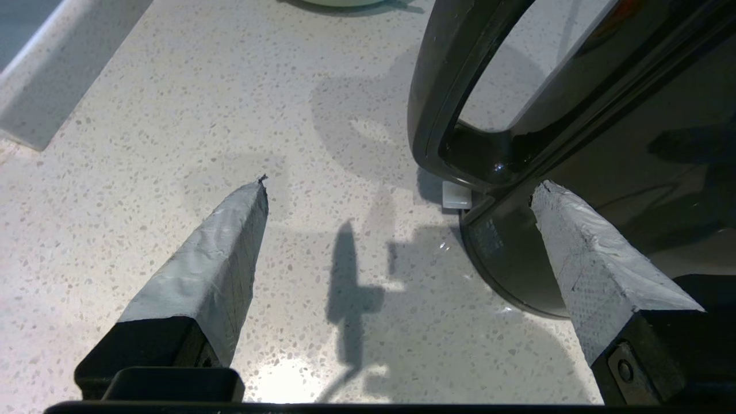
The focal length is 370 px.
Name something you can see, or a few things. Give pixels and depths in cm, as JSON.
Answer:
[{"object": "handle", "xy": [437, 87], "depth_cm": 12.7}]

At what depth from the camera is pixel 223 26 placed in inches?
12.89

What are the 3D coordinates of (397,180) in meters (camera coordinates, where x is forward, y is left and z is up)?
(0.291, -0.023, 0.025)

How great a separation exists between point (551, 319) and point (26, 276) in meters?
0.37

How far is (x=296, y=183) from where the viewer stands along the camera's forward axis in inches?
11.25

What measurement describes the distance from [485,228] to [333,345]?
0.420 feet

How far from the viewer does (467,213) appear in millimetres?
271

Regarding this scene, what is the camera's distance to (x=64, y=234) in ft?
0.86

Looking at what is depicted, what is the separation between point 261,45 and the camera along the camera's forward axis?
323 millimetres

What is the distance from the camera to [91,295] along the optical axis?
0.827 feet

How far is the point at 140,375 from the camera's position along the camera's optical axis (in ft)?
0.21

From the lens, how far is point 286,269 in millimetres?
265

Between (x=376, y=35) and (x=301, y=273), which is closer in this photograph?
(x=301, y=273)

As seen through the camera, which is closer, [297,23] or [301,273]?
[301,273]

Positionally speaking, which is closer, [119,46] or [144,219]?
[144,219]

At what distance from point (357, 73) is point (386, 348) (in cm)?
22.5

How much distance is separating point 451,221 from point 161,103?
251 mm

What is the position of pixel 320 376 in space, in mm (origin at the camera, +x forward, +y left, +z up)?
(245, 31, -108)
